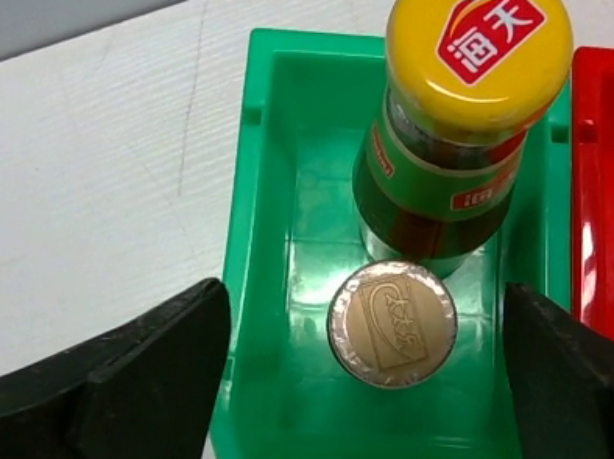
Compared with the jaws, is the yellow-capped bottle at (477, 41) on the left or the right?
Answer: right
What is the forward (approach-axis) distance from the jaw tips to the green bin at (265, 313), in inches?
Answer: 1.6
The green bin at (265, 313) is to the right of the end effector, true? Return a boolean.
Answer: False
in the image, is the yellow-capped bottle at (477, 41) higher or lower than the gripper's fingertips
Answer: Higher
